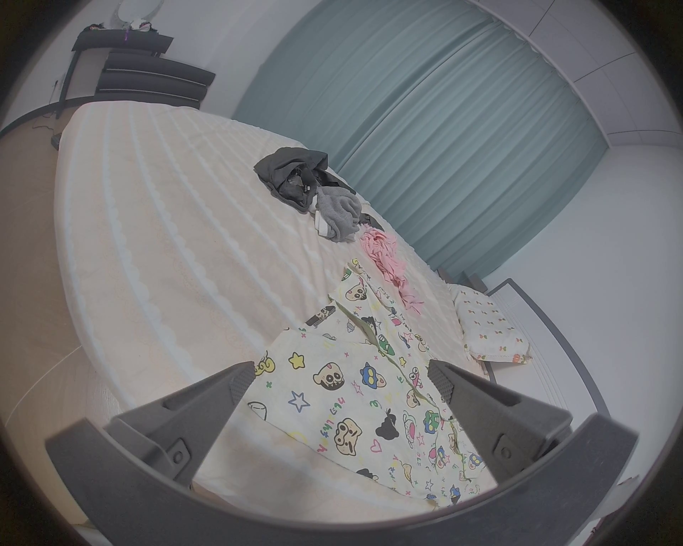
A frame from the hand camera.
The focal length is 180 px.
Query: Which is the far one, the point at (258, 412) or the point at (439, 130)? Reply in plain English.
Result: Looks like the point at (439, 130).
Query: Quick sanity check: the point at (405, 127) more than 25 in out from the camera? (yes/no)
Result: yes
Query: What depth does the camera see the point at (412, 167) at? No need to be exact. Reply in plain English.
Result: About 54 in from the camera.
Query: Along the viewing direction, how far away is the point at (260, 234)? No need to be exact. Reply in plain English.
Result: 13 in.
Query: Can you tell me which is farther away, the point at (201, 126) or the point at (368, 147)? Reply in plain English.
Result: I think the point at (368, 147).
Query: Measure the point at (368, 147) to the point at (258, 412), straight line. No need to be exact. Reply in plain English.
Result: roughly 71 in
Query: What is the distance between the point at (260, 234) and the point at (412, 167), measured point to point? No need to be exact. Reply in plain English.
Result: They're about 60 in apart.
